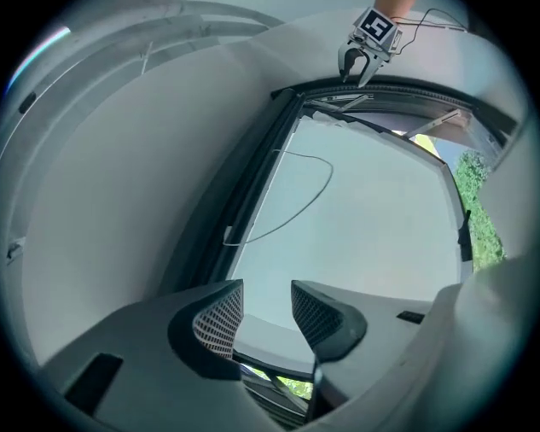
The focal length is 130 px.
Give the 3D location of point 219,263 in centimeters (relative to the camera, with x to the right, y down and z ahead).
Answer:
(-8.2, 7.8, 19.6)

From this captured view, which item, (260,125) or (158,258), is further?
(260,125)

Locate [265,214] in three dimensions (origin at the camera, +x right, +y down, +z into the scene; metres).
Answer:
(-0.011, -0.003, 0.327)

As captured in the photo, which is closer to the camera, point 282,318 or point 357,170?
point 282,318

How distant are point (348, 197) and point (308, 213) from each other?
0.126 meters

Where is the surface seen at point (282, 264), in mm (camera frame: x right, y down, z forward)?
(28, 107, 274)

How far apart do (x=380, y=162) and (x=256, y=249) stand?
0.499 meters

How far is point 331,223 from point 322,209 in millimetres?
42

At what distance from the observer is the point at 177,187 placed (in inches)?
9.76

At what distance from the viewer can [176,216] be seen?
253 millimetres

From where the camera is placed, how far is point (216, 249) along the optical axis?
19.7cm

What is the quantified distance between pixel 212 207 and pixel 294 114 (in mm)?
421

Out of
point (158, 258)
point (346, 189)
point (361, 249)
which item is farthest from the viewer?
point (346, 189)

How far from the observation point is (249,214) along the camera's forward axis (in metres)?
0.239

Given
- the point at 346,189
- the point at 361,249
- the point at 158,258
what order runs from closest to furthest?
the point at 158,258 → the point at 361,249 → the point at 346,189

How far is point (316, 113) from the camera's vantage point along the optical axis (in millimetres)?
434

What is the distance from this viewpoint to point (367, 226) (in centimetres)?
28.2

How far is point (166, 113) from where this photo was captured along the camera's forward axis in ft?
0.602

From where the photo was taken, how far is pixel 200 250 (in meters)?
0.191

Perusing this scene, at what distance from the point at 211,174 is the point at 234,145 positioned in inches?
4.92

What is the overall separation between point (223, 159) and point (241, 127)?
140 millimetres

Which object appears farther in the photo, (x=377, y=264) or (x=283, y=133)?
(x=283, y=133)

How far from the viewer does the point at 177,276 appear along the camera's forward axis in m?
0.178
